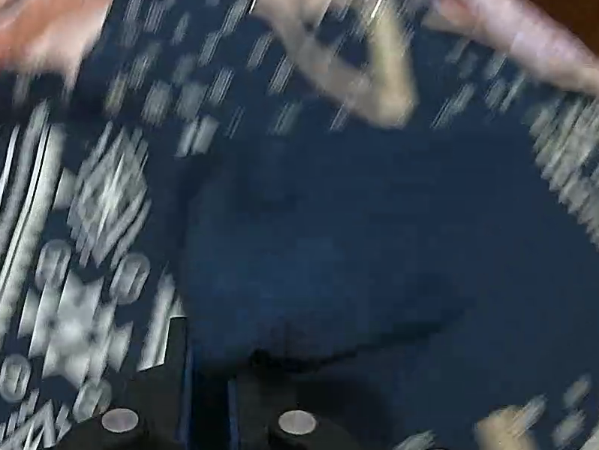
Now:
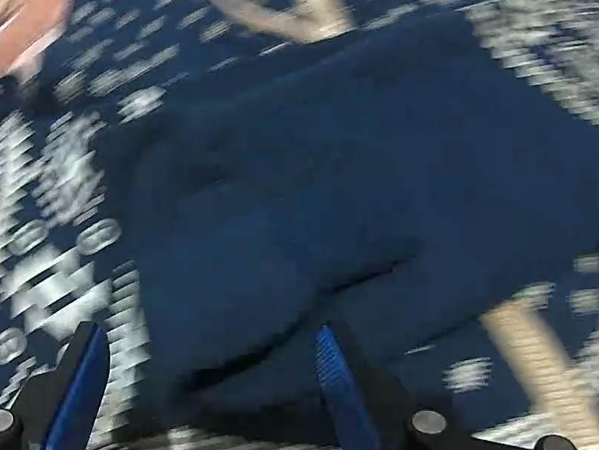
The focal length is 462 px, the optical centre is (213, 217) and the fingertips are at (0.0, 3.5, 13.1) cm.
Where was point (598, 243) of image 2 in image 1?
[589, 372]
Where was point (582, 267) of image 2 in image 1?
[572, 392]
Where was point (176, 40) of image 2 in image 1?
[237, 73]
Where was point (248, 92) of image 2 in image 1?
[318, 158]
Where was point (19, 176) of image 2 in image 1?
[47, 192]
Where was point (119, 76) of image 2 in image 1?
[172, 100]
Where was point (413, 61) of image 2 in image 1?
[471, 161]
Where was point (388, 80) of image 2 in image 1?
[446, 173]
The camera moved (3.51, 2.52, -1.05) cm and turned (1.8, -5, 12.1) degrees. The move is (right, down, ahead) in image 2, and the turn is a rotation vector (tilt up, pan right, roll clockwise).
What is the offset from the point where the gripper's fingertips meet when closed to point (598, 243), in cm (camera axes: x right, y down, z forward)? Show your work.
Same point in image 1: (589, 372)
Lens distortion: too large to triangulate
Depth by eye ≈ 14.1 cm
Right of the camera ≈ 15.9 cm
Down from the camera ≈ 1.1 cm
From the fingertips = (right, down, depth) - fingertips = (15.9, 1.1, 14.1) - (0.0, 3.5, 13.1) = (15.9, -2.4, 1.0) cm
Would closing now pinch that exact spot? no
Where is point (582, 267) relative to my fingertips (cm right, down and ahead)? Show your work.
Same point in image 1: (572, 392)
Lens distortion: too large to triangulate
Depth by eye ≈ 13.7 cm
Right of the camera ≈ 14.4 cm
Down from the camera ≈ 2.0 cm
From the fingertips = (right, down, depth) - fingertips = (14.4, 2.0, 13.7) - (0.0, 3.5, 13.1) = (14.4, -1.5, 0.6) cm
Would closing now pinch that exact spot? no
